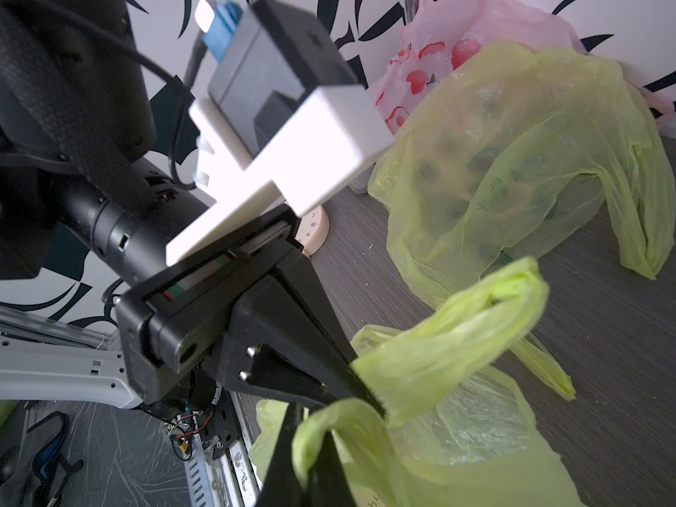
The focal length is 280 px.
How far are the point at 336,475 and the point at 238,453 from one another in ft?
1.534

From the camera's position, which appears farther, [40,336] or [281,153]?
[40,336]

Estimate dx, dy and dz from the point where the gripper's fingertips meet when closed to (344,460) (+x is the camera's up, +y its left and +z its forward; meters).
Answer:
(-0.009, -0.009, -0.005)

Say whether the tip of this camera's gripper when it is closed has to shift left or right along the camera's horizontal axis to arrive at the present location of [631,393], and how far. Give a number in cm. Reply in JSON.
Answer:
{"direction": "right", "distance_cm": 30.3}

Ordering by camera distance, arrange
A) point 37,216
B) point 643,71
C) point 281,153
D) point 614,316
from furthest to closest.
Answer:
point 643,71 > point 614,316 > point 37,216 > point 281,153

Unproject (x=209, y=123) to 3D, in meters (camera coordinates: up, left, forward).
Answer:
(0.035, 0.037, 0.079)

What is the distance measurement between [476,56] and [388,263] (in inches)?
13.18

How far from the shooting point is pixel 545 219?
40.9cm

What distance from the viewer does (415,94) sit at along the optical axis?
555 mm

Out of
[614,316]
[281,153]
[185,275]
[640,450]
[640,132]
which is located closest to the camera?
[281,153]

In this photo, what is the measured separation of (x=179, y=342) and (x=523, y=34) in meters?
0.613

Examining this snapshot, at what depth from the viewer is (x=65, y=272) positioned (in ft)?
1.716

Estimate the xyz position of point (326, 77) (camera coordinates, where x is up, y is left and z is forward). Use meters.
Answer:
(0.041, 0.003, 0.071)

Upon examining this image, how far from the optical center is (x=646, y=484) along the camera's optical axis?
283 mm

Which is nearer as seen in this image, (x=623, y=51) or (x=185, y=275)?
(x=185, y=275)

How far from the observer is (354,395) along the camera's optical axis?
116 millimetres

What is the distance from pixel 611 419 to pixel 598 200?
0.242 meters

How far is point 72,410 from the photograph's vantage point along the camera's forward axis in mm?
600

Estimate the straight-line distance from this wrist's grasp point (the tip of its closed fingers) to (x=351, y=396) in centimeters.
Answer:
2.5

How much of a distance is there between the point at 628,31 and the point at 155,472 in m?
0.931

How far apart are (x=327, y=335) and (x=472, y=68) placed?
0.510 meters

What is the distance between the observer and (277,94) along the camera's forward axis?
0.228 ft

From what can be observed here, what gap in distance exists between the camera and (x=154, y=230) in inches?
4.85

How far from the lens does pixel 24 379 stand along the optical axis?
0.280m

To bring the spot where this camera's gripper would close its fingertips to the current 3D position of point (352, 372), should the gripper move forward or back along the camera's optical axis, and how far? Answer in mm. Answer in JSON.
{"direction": "forward", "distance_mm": 26}

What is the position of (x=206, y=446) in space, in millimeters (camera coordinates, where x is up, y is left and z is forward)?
(-293, 215, 443)

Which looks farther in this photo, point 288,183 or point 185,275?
point 185,275
